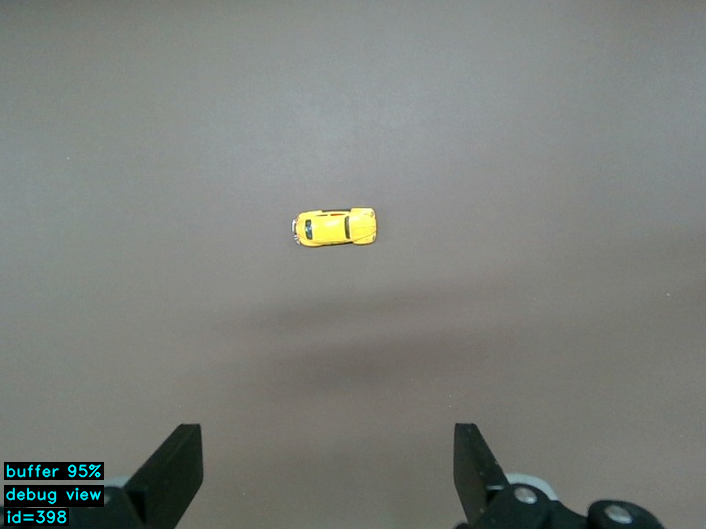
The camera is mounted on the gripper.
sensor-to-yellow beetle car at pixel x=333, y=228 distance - 55cm.
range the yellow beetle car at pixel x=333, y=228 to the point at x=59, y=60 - 41cm.
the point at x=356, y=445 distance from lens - 63cm.
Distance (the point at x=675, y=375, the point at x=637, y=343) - 8cm.
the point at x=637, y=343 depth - 61cm.
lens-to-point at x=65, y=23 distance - 53cm.
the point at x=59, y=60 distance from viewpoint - 54cm.
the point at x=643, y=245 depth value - 59cm.
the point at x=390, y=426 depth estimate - 63cm.
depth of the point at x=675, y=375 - 62cm.
